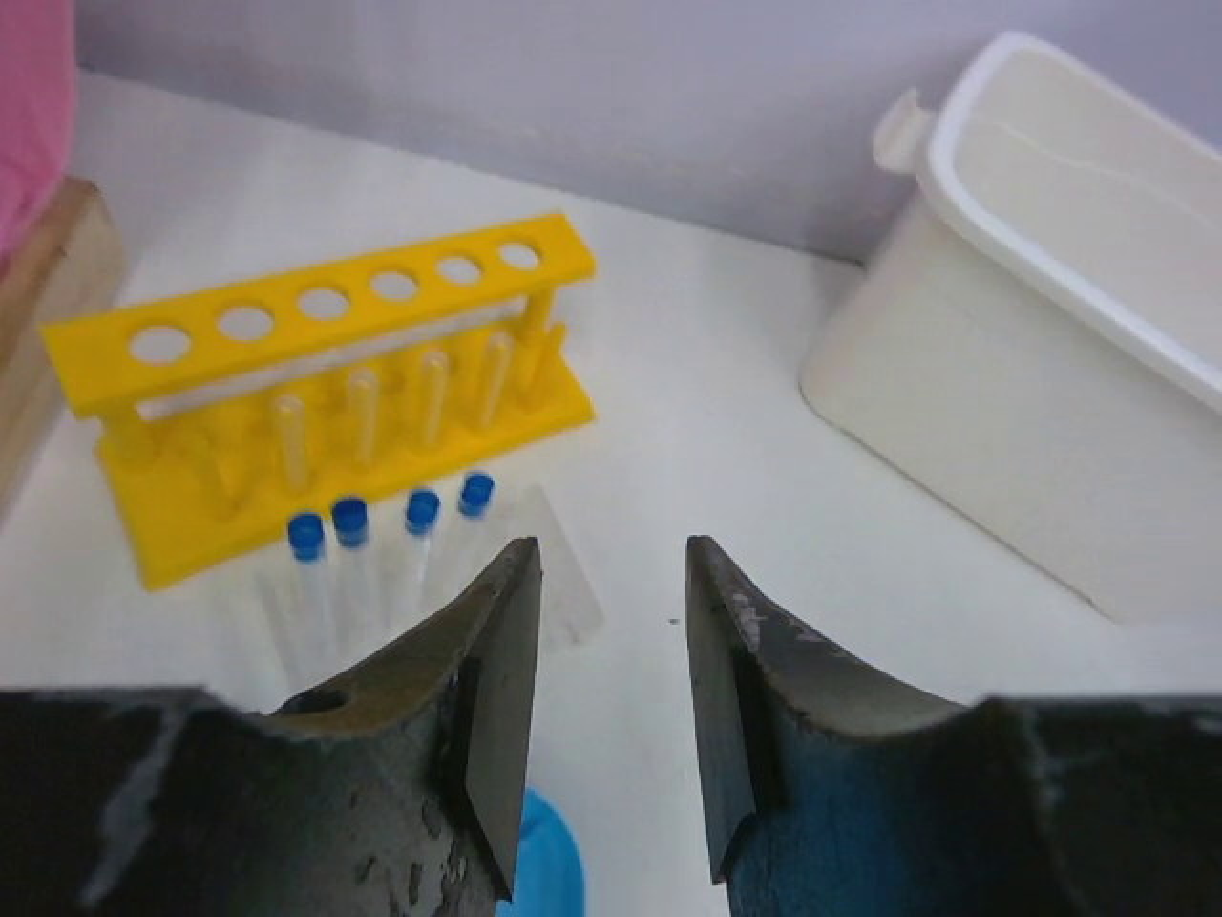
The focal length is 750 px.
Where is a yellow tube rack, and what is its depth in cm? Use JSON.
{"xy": [375, 400], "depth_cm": 31.4}
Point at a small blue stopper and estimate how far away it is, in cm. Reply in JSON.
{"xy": [308, 539], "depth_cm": 27.4}
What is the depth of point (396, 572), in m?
0.36
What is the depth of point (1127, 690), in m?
0.45
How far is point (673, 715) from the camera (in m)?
0.36
